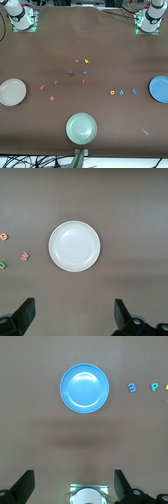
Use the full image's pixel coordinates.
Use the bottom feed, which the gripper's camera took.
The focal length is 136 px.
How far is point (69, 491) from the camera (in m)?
0.699
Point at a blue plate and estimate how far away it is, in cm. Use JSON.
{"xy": [84, 388], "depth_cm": 56.5}
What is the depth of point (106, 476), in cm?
67.7
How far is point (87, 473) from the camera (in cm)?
67.2
